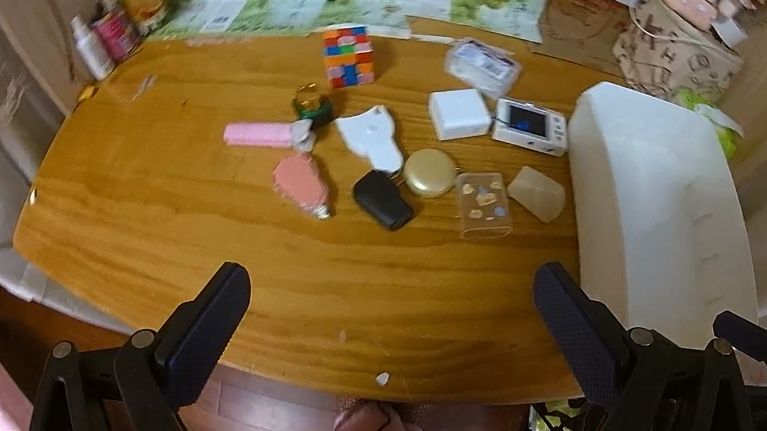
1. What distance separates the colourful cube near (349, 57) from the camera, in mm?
Around 372 mm
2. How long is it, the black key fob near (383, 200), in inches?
Around 2.3 in
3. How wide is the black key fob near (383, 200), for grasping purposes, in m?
Around 0.038 m
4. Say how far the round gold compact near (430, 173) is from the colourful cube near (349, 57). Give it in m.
Around 0.162 m
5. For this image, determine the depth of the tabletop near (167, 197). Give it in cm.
Around 32.3 cm
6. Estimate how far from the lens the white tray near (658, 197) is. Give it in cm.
Around 33.8 cm
